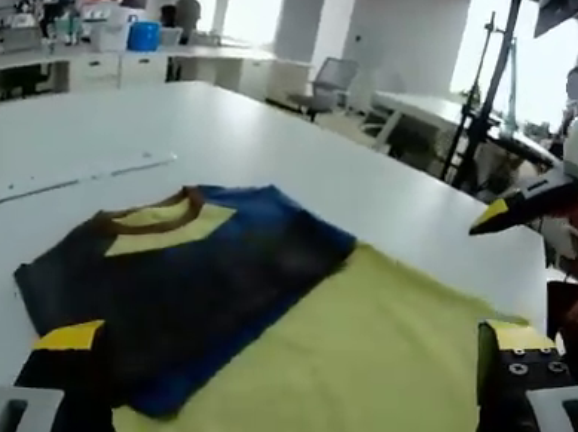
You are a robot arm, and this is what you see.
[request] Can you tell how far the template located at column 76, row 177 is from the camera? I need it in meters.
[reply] 0.360 meters.
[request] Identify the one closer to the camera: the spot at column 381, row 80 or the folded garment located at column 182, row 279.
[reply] The folded garment located at column 182, row 279.
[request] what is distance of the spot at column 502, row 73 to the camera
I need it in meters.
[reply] 0.657 meters.
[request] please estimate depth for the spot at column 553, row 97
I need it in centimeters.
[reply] 61.0 centimeters.
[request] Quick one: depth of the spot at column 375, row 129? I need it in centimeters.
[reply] 247.2 centimeters.
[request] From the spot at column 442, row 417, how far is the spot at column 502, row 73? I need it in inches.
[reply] 34.0 inches.
